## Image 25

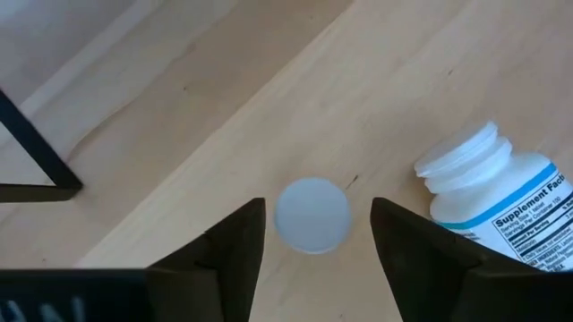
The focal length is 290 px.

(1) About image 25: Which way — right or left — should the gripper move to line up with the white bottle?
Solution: Right
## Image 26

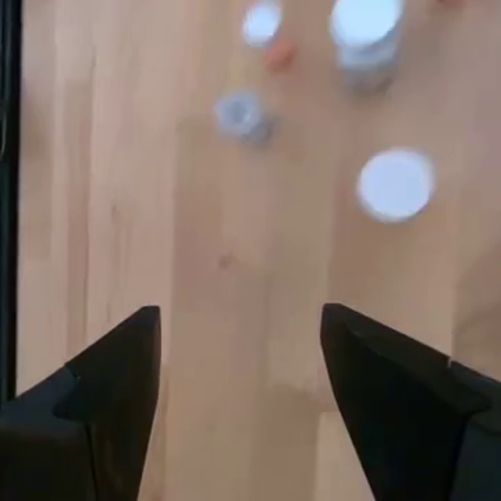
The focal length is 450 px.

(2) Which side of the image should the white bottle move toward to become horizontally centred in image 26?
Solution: Left
